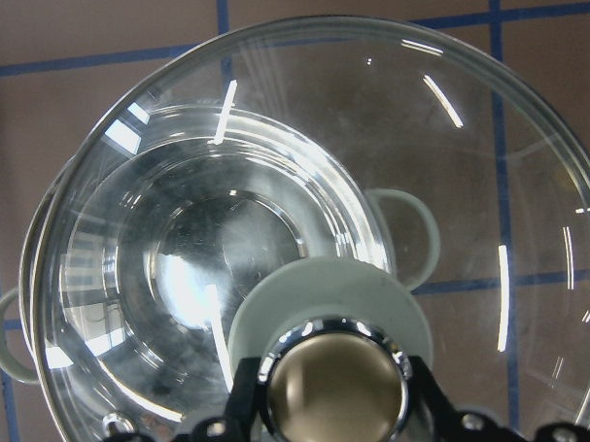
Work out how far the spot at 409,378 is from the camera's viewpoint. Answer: Around 13.9 cm.
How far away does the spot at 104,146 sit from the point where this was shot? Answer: Around 18.9 cm.
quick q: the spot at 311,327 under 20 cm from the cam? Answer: Yes.
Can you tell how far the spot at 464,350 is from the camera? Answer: Around 41.9 cm.
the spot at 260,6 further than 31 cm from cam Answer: Yes.
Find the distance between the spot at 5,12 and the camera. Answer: Around 40.5 cm.
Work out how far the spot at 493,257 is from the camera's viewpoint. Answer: Around 41.4 cm.
